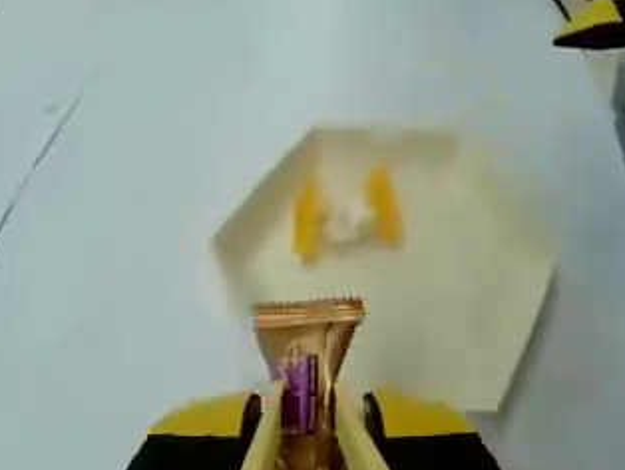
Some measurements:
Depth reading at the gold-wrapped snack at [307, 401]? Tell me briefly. About 12.3 cm.
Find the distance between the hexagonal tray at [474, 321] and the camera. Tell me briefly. Estimated at 25.2 cm.
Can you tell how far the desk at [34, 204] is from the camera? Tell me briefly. Its depth is about 33.4 cm.
